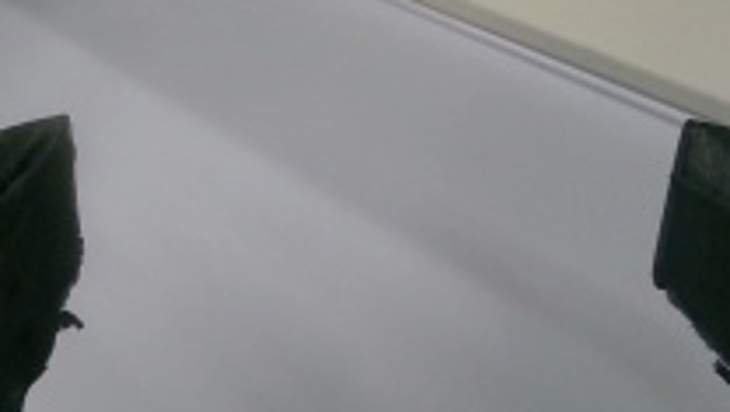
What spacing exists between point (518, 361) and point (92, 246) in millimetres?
126

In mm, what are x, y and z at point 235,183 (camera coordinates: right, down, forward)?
(-41, -7, 236)

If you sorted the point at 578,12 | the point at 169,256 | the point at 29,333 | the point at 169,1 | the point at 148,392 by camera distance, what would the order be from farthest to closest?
the point at 169,1 → the point at 578,12 → the point at 169,256 → the point at 148,392 → the point at 29,333

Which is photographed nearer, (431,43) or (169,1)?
(431,43)

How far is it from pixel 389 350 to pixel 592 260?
0.200 ft

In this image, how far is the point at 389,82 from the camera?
0.26 metres

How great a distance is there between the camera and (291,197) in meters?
0.23

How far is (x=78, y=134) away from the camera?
0.826ft

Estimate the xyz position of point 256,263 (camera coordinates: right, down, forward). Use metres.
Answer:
(-0.031, 0.016, 0.219)

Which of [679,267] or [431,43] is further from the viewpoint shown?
[431,43]

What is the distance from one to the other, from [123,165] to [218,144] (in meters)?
0.03

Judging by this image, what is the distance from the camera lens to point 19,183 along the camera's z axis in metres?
0.07

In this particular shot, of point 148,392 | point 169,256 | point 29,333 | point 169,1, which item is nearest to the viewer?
point 29,333

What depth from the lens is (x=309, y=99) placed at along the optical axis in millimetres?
255

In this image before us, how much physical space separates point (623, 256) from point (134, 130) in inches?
6.17

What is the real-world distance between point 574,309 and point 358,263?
58mm

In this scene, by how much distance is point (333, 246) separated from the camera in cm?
22.1

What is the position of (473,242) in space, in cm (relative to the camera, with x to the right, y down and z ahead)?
(3.0, 1.0, 21.9)

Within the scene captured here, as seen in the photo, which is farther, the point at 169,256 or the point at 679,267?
the point at 169,256

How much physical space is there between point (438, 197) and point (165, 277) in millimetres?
83

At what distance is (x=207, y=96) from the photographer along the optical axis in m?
0.26

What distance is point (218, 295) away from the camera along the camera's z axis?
0.21m

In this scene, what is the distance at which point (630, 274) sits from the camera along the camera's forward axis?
212 mm
